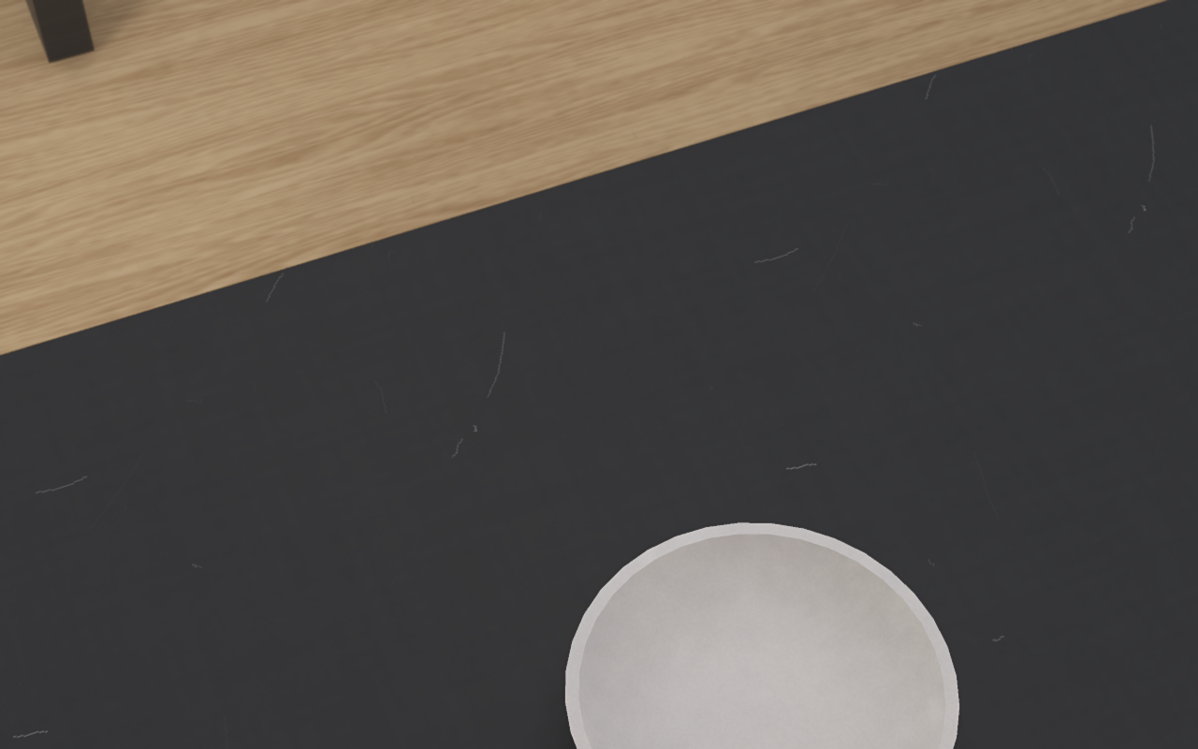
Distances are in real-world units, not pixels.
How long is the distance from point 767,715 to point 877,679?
27mm

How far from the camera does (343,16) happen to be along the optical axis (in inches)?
64.54

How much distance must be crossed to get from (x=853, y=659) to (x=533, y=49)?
1162 mm

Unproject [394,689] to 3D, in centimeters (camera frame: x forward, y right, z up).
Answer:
(50.6, -4.7, -7.3)

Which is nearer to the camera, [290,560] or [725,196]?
[290,560]

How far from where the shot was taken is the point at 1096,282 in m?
0.58

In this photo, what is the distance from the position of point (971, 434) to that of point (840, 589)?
0.222 ft

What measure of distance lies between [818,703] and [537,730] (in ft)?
0.21

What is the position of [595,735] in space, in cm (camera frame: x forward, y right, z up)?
(48.2, -0.1, -7.9)

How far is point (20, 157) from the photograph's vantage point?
5.088 feet

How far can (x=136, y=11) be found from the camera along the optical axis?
1.64 m

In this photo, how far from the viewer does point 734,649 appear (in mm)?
509

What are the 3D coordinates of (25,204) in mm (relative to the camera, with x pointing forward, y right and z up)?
(1525, -398, 118)

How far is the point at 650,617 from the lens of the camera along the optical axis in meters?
0.51

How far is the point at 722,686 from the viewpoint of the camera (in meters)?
0.50

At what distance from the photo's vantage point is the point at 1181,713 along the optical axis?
0.51 meters

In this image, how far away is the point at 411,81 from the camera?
5.249 feet

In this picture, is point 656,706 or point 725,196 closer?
point 656,706

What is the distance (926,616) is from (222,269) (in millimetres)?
1059

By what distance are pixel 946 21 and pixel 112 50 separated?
0.62m
